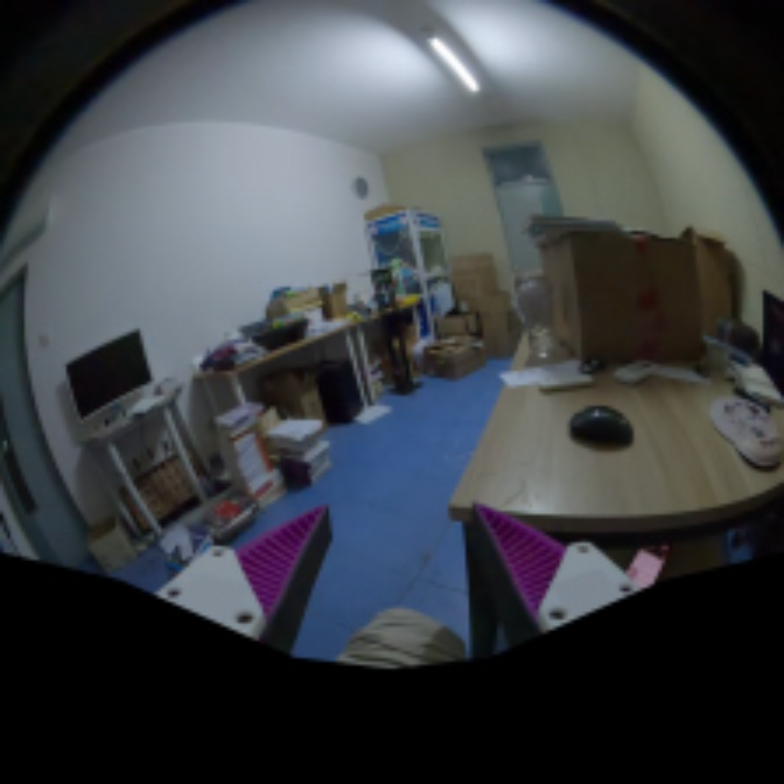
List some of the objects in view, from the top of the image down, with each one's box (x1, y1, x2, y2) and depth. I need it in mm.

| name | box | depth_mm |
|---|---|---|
| cardboard box | [448, 256, 497, 312] | 3277 |
| clear plastic bottle | [514, 273, 556, 357] | 707 |
| cardboard box | [318, 284, 346, 322] | 2603 |
| cardboard box | [266, 287, 322, 318] | 2440 |
| cardboard box | [480, 308, 522, 357] | 3164 |
| cardboard box | [438, 312, 480, 340] | 3216 |
| cardboard box | [424, 336, 486, 382] | 2833 |
| black computer tower | [318, 360, 364, 424] | 2328 |
| white paper sheet | [500, 360, 581, 388] | 607 |
| cardboard box | [259, 371, 326, 424] | 2152 |
| stack of books | [217, 402, 284, 508] | 1428 |
| black computer mouse | [570, 406, 634, 444] | 347 |
| stack of books | [266, 420, 332, 486] | 1657 |

